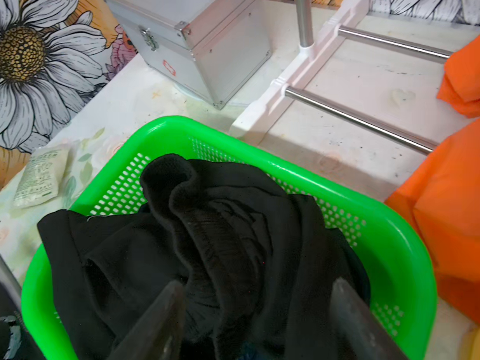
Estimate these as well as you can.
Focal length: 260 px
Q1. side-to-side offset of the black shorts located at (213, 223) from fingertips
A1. For the fingers to line up with the black shorts located at (213, 223), the hand should shift 4.2 cm left.

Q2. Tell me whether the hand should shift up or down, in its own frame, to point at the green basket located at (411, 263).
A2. In the gripper's own frame, pointing straight at the green basket located at (411, 263) requires the gripper to move down.

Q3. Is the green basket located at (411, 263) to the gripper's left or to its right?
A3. Relative to the end effector, the green basket located at (411, 263) falls on the right.

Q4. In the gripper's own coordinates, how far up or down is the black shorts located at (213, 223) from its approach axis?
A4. The up/down offset of the black shorts located at (213, 223) from the tool axis, in the end effector's frame, is 8.2 cm down.

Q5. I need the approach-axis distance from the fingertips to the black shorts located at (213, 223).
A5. Counting only the direction the gripper points, the black shorts located at (213, 223) are ahead of the jaw tips by 12.3 cm.

